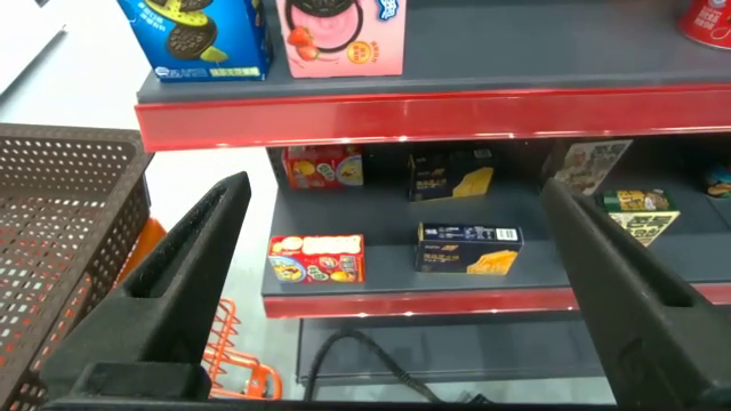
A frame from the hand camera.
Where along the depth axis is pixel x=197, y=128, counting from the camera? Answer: ~10.4 inches
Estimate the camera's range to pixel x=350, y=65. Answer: ~10.2 inches
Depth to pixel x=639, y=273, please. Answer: ~3.4 inches
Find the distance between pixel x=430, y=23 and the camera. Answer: ~12.1 inches
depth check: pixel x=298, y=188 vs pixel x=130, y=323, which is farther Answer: pixel x=298, y=188
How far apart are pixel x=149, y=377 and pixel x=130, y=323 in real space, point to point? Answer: ~0.5 inches
